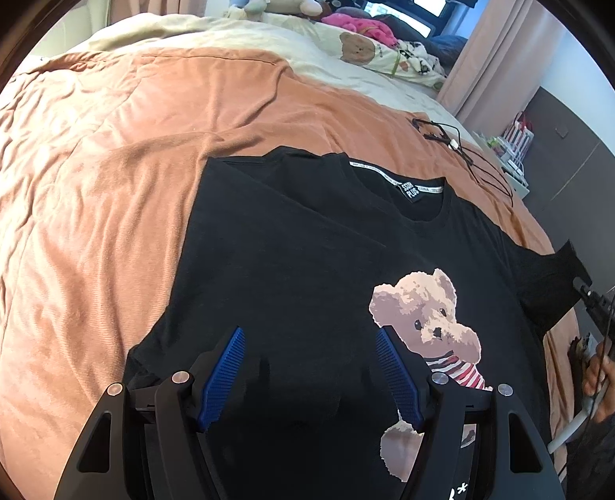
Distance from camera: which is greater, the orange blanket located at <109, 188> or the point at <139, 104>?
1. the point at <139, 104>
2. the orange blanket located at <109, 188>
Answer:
1. the point at <139, 104>
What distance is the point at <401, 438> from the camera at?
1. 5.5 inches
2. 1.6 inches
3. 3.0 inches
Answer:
1. 5.5 inches
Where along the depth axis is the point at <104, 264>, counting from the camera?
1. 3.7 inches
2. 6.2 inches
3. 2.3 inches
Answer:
2. 6.2 inches
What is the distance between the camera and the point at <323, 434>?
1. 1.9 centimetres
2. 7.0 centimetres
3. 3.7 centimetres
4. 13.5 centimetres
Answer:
4. 13.5 centimetres
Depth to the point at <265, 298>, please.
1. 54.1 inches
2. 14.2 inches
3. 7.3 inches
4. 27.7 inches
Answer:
3. 7.3 inches
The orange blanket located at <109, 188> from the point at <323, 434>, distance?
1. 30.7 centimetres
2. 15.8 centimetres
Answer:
1. 30.7 centimetres
